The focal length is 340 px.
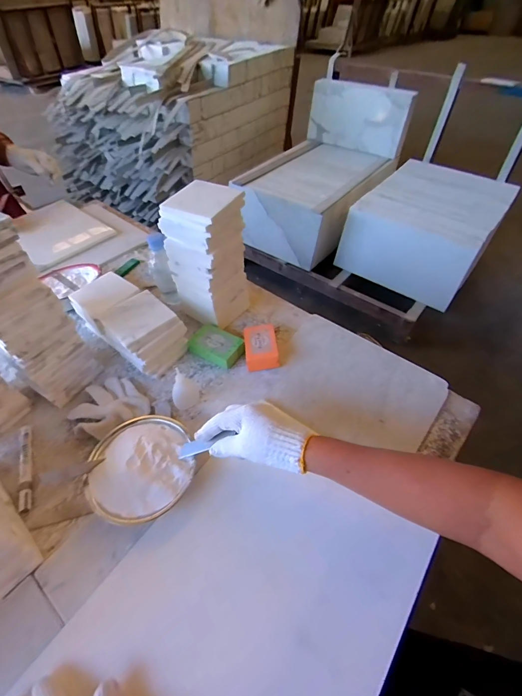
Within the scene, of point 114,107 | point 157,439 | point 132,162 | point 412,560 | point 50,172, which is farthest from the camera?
point 132,162

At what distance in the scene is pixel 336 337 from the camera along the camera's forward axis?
668mm

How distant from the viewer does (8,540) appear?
0.40 meters

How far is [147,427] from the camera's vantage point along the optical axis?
515mm

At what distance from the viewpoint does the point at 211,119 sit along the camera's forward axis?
6.623 ft

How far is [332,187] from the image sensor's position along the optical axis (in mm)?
1780

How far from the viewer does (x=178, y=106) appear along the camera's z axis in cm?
185.1

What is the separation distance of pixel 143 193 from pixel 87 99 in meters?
0.59

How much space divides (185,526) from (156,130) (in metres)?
2.07

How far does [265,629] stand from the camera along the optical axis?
0.39 metres

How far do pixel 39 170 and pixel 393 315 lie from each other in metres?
1.54

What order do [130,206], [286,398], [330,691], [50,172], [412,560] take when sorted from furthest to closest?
[130,206] > [50,172] > [286,398] > [412,560] > [330,691]

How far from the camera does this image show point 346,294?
1.80 meters

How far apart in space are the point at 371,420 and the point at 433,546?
7.69 inches

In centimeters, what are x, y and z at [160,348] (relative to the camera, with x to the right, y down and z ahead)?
(-17.7, 0.1, 60.6)

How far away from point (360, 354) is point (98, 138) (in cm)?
233.7

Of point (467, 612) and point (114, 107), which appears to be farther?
point (114, 107)

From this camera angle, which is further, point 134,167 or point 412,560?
point 134,167

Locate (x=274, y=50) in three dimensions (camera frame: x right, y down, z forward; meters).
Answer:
(0.078, -1.750, 2.018)

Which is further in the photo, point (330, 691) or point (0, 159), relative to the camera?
point (0, 159)

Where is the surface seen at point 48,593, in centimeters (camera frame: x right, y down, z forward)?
(-26.0, 30.0, 41.9)

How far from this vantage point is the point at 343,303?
1862mm

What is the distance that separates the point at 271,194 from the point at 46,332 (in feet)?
4.79
